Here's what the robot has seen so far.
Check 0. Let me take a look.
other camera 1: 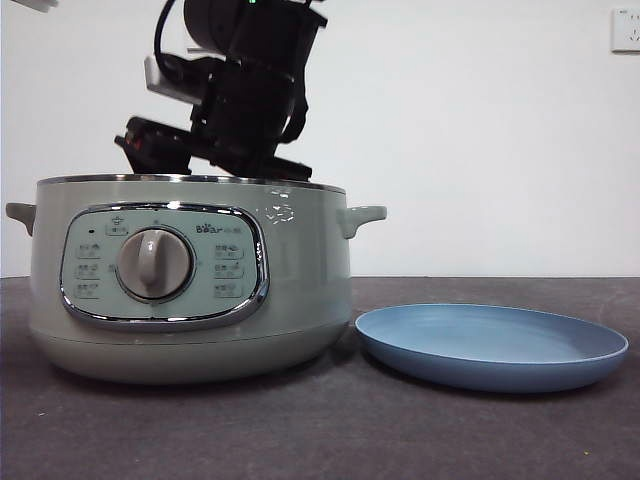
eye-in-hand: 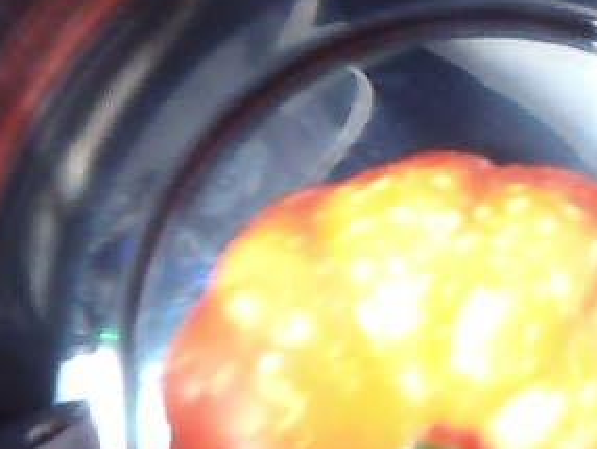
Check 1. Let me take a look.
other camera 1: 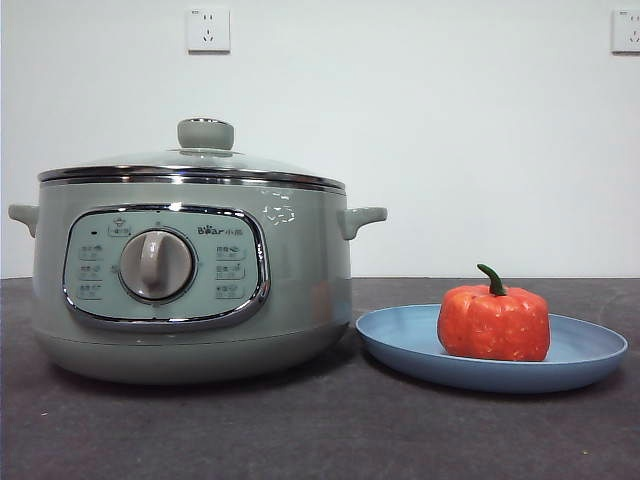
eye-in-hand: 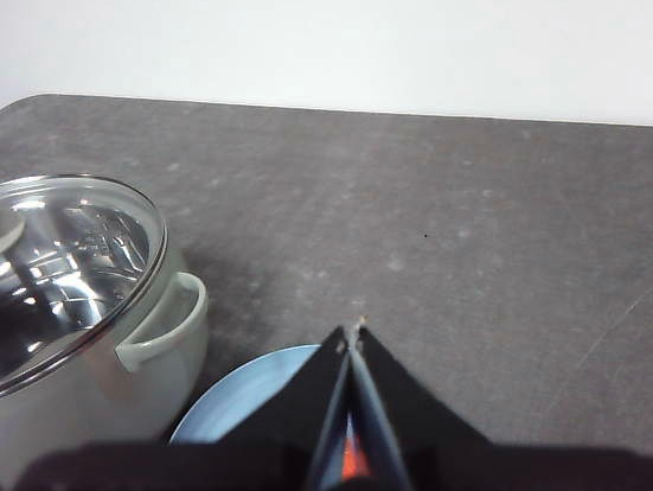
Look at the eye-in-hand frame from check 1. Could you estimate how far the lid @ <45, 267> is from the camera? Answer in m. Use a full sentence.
The lid @ <45, 267> is at a depth of 0.472 metres.
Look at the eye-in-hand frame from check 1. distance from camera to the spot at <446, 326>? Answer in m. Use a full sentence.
The spot at <446, 326> is at a depth of 0.469 metres.
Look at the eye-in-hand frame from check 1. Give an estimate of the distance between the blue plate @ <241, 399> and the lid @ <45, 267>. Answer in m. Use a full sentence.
The distance from the blue plate @ <241, 399> to the lid @ <45, 267> is 0.206 metres.
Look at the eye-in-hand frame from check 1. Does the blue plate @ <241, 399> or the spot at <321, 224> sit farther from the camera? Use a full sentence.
Given the blue plate @ <241, 399> and the spot at <321, 224>, the farther one from the lens is the spot at <321, 224>.
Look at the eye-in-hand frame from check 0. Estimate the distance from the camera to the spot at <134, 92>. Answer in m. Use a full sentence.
The spot at <134, 92> lies at roughly 0.156 metres from the camera.
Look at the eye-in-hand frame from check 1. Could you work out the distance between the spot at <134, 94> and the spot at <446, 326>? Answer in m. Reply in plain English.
Straight-line distance, the spot at <134, 94> to the spot at <446, 326>: 0.716 metres.
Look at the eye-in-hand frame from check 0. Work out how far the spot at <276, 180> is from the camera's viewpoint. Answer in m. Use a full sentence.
The spot at <276, 180> is at a depth of 0.167 metres.
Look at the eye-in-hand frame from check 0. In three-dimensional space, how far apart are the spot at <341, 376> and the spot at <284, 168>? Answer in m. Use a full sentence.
The direct distance between the spot at <341, 376> and the spot at <284, 168> works out to 0.066 metres.
